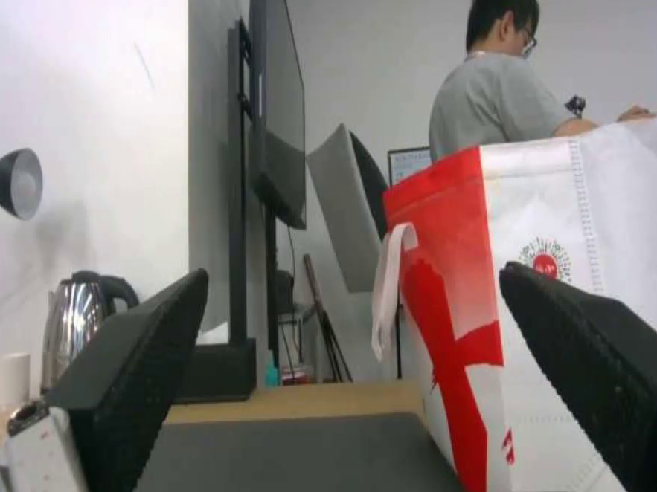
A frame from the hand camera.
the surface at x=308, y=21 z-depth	124.7 in.
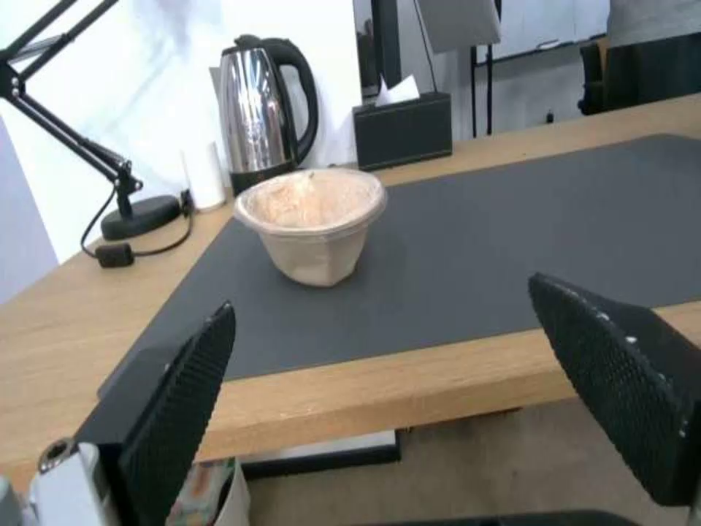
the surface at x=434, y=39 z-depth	76.1 in.
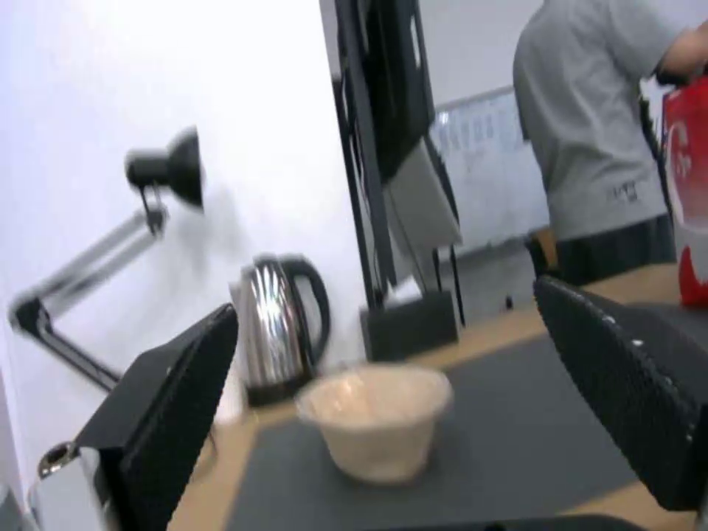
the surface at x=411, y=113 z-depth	36.6 in.
